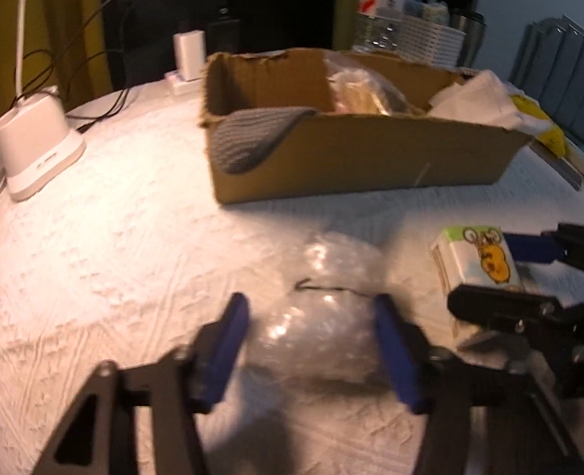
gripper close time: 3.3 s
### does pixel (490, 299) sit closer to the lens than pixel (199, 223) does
Yes.

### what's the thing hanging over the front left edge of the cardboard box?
a grey ribbed piece of fabric

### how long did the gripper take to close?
3.3 s

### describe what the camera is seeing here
A gripper's open jaws are around a tied clear plastic bag on a white-covered table, with an open cardboard box behind it and a second gripper holding a small carton-like item at the right.

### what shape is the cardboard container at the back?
rectangular, open-topped

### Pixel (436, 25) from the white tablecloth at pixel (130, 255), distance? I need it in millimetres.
Approx. 511 mm.

